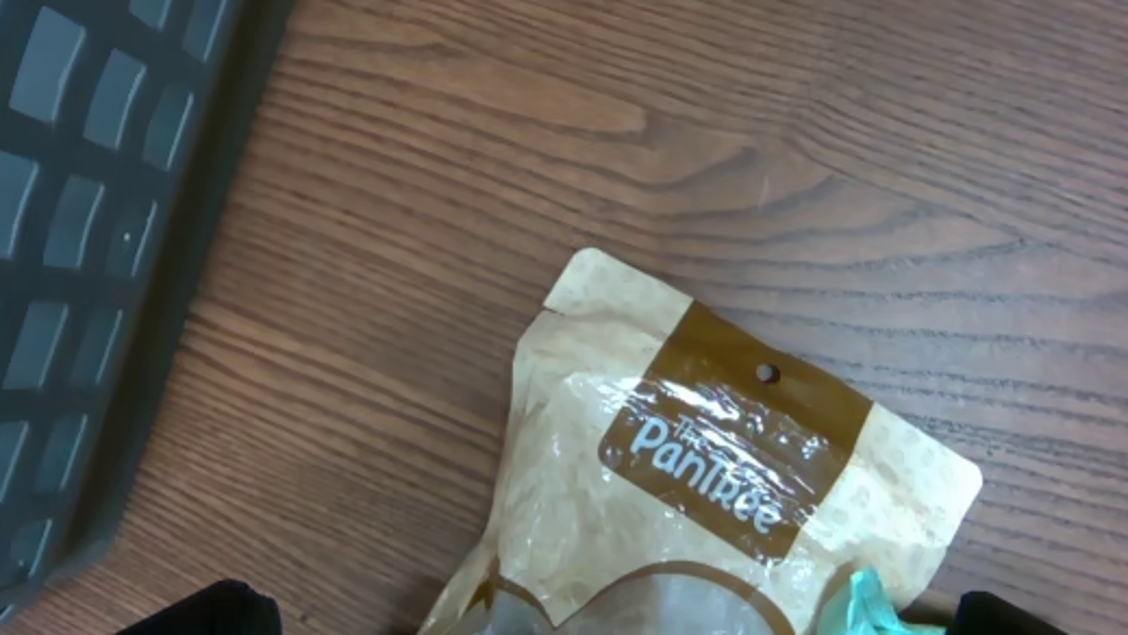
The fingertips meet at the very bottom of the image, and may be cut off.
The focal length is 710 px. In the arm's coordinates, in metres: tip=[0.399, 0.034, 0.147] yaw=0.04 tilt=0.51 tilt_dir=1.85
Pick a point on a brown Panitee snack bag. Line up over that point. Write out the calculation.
Brown Panitee snack bag: at (716, 481)
Going straight down, the gripper lands at: (653, 497)
Offset right in the image ~ 0.019 m
Offset up in the image ~ 0.005 m
Image right, in the arm's axes = (cos(yaw), sin(yaw)) = (cos(0.04), sin(0.04)) = (0.999, 0.040)
Image up, in the arm's axes = (-sin(yaw), cos(yaw)) = (-0.040, 0.999)
Move = offset right * image right + offset up * image up = 0.019 * (0.999, 0.040) + 0.005 * (-0.040, 0.999) = (0.019, 0.006) m
Goal = tip + move = (0.399, 0.034) + (0.019, 0.006) = (0.418, 0.040) m
Distance to move = sqrt(0.019**2 + 0.006**2) = 0.01992 m
Already lined up (within 0.02 m)? 0.01992 < 0.02, so yes
